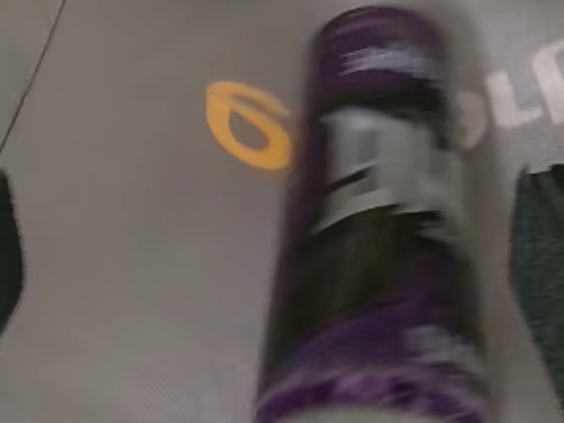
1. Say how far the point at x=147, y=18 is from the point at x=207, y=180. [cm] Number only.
10.1
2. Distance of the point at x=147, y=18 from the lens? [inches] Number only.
13.7
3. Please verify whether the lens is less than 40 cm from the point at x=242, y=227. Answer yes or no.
Yes.
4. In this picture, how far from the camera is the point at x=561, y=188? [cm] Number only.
10.4
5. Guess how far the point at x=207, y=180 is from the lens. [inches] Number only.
11.5
